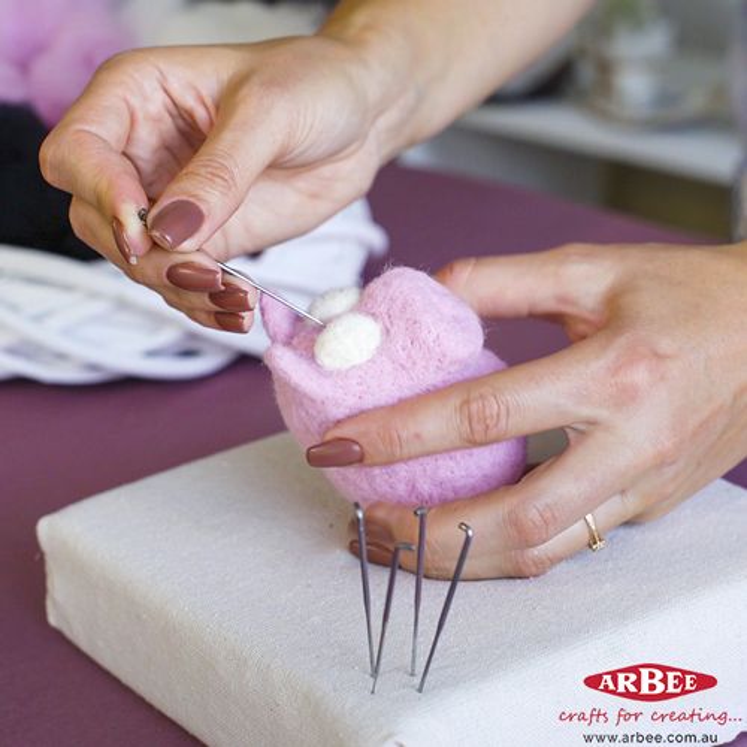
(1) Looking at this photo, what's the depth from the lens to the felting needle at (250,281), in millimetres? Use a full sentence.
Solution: The felting needle at (250,281) sits 560mm from the camera.
